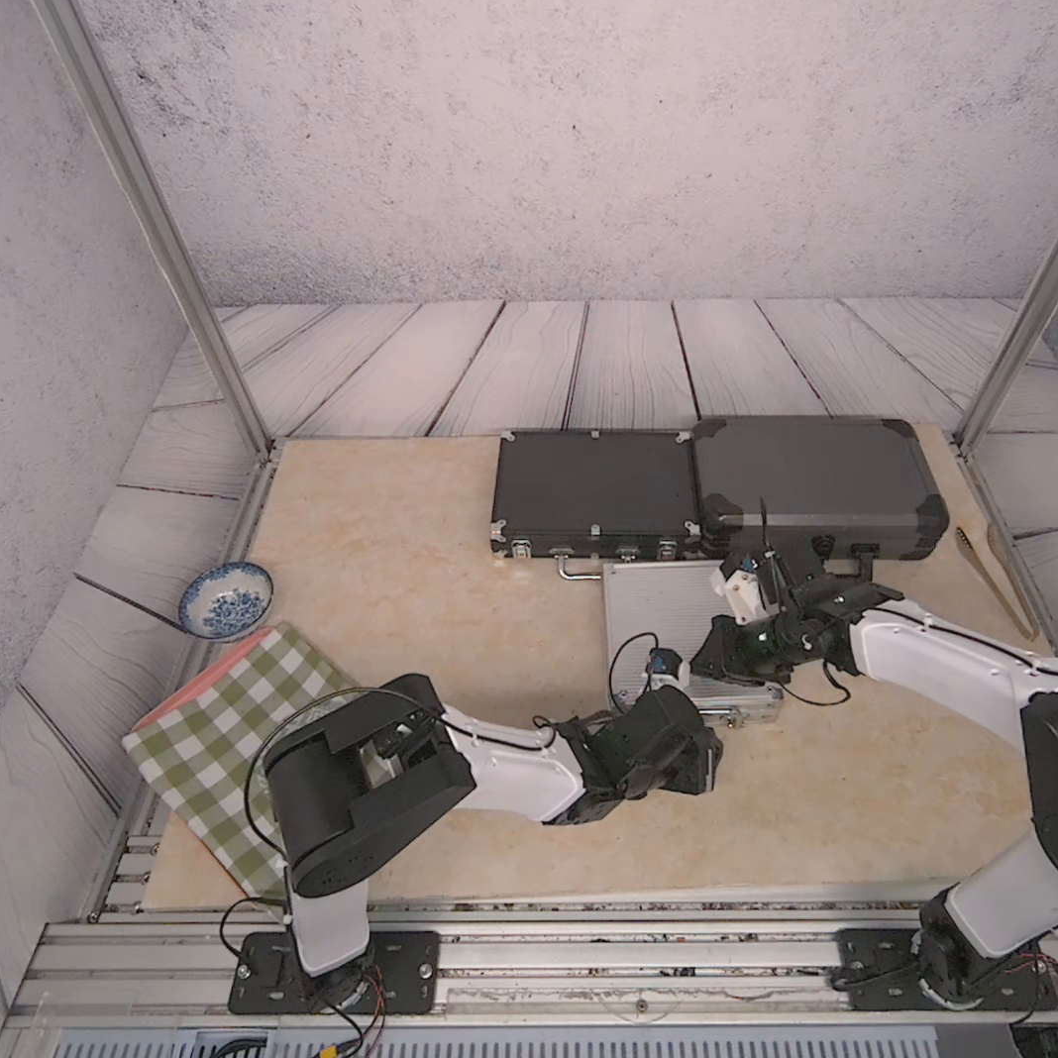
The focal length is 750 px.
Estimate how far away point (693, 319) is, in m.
1.104
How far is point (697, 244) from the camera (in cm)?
101.5
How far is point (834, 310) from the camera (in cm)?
109.4
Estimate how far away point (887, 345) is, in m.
1.141
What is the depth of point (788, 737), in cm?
90.6
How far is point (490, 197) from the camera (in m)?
0.966
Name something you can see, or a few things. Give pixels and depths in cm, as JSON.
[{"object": "medium black poker case", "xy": [580, 499], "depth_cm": 107.8}, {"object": "large dark grey poker case", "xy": [794, 479], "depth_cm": 109.3}]
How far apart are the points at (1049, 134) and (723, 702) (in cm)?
78.5
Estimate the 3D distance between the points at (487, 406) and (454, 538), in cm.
23.7
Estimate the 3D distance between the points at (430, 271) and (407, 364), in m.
0.173
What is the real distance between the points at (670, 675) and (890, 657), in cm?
25.9
